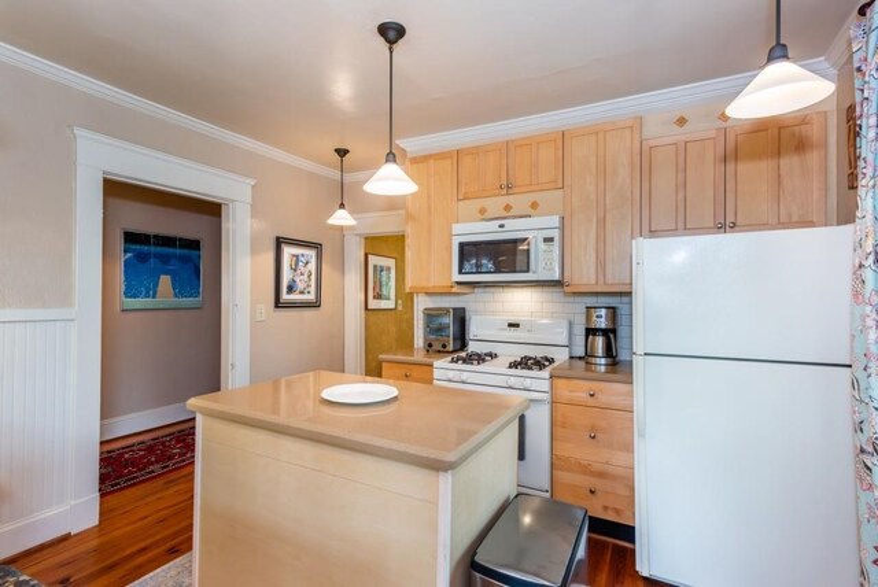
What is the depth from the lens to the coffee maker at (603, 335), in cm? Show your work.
Edges: (601, 305), (601, 365)
True size across the line of sight ≈ 37.5 cm
Size in the image = 365 - 305 = 60 px
Focal length ≈ 430 px
Distance from the camera = focal length * true size / size in the image = 430 * 37.5 / 60 = 268.8 cm
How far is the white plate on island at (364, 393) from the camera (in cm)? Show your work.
Edges: (320, 395), (398, 391)
True size across the line of sight ≈ 30.9 cm
Size in the image = sqrt((398 - 320)^2 + (395 - 391)^2) = 78 px
Distance from the camera = focal length * true size / size in the image = 430 * 30.9 / 78 = 170.3 cm
